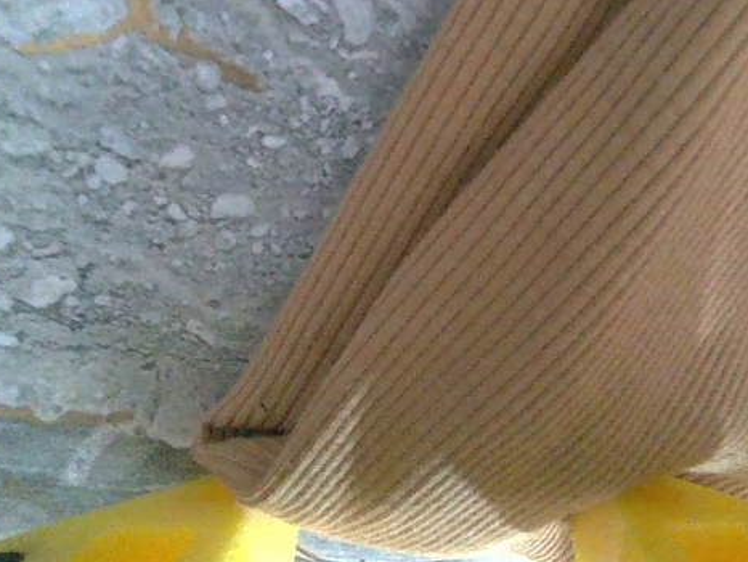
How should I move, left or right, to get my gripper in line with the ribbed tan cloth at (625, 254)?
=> right
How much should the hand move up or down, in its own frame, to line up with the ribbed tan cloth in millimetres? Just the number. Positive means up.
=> 43
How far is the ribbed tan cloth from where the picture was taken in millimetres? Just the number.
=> 67
